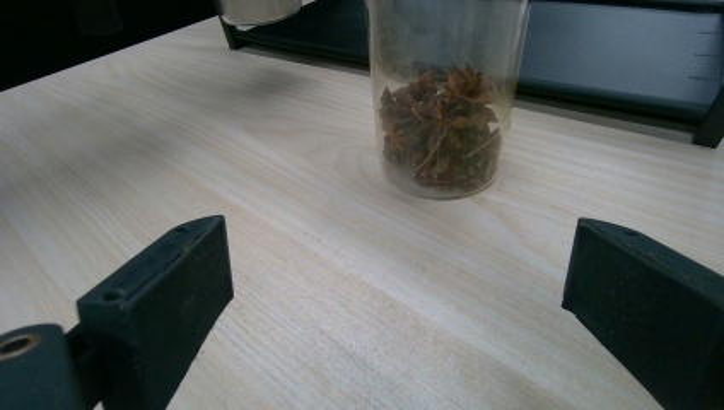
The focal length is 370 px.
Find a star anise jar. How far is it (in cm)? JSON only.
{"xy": [446, 43], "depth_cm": 14.0}
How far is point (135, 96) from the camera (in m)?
0.314
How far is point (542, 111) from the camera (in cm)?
23.4
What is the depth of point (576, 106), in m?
0.231
